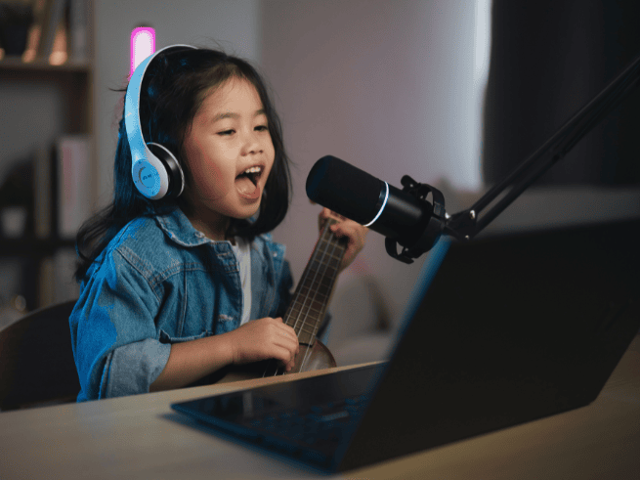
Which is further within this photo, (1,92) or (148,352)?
(1,92)

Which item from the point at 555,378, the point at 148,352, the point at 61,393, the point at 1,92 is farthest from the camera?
the point at 1,92

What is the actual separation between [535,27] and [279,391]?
6.07 feet

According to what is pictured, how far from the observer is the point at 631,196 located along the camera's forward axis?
171 cm

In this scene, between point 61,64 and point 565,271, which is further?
point 61,64

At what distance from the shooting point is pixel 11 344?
850 mm

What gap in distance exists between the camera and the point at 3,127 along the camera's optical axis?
2377 millimetres

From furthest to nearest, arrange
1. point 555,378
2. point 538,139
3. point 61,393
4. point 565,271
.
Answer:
1. point 538,139
2. point 61,393
3. point 555,378
4. point 565,271

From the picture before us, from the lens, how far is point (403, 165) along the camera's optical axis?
2.44 m

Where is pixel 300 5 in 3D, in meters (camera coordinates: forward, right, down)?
(2.68, -0.09, -1.05)

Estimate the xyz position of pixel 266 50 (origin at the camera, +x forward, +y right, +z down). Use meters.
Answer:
(2.79, -0.25, -0.88)

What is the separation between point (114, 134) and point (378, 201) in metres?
1.97

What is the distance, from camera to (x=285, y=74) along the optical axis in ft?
9.03

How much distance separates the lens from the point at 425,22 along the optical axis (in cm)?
237

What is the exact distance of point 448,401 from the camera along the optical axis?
39cm

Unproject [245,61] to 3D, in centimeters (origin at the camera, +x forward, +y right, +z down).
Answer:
(109, -14, -33)

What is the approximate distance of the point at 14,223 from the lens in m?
2.19

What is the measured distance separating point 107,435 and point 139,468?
74 millimetres

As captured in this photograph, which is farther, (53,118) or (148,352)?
(53,118)

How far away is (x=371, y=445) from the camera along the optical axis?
0.37 m

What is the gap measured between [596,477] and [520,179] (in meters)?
0.23

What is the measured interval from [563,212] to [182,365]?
1.45 m

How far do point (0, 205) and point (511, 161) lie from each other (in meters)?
1.92
